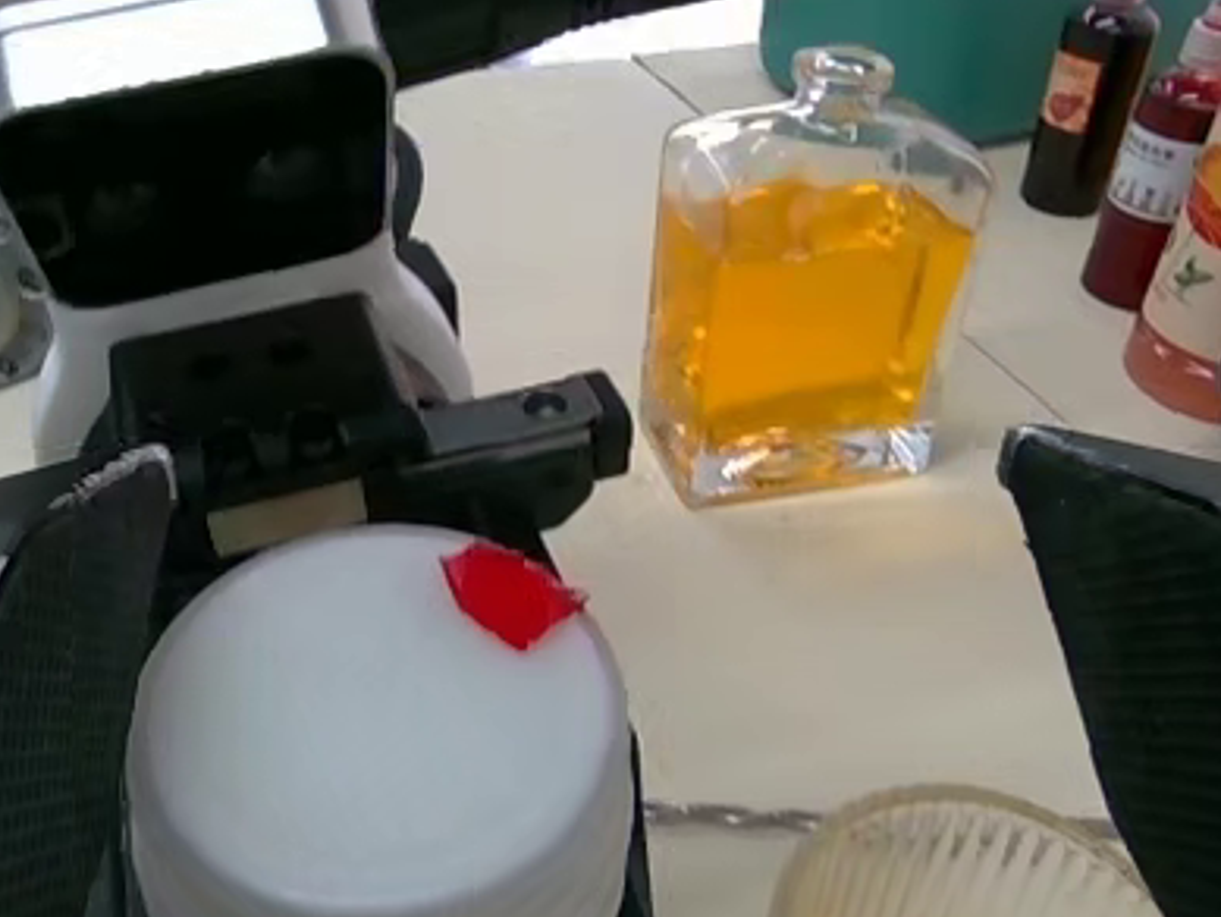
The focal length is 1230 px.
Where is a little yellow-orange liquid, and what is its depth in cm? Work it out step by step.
Location: (805, 296)
Edges: (649, 332), (941, 343)
Span in pixels = √((941 − 649)² + (343 − 332)²) = 292 px
Actual span ≈ 9.1 cm
Depth = focal length × actual span ÷ span in pixels = 1230 × 9.1 ÷ 292 = 38.3 cm
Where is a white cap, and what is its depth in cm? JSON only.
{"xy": [387, 799], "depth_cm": 8.8}
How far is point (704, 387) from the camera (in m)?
0.381
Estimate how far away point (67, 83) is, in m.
0.108
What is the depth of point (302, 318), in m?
0.150
